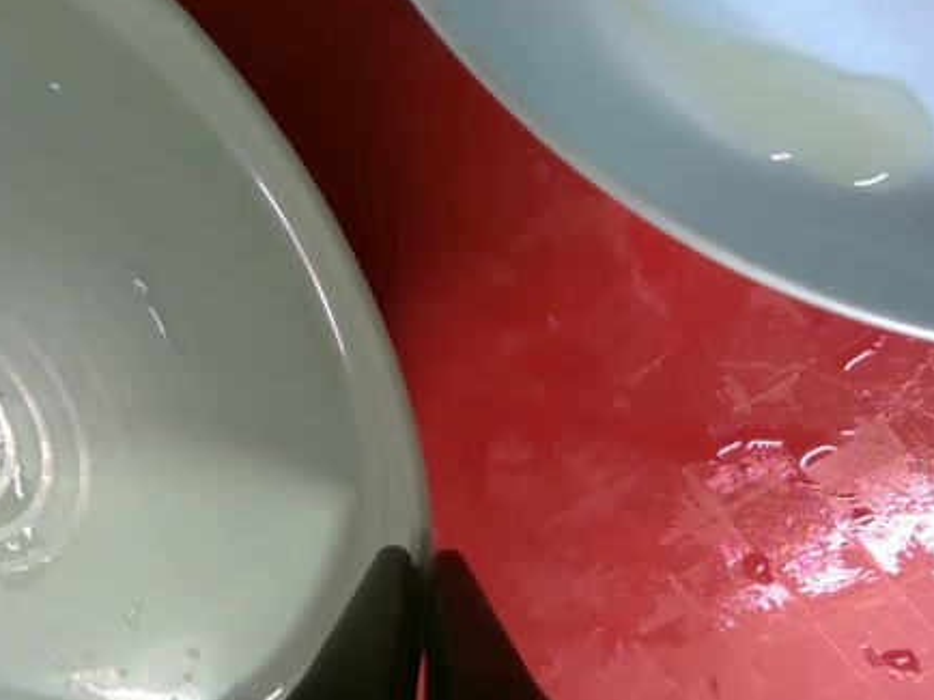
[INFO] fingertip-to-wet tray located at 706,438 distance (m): 0.045
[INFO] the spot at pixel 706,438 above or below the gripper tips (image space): above
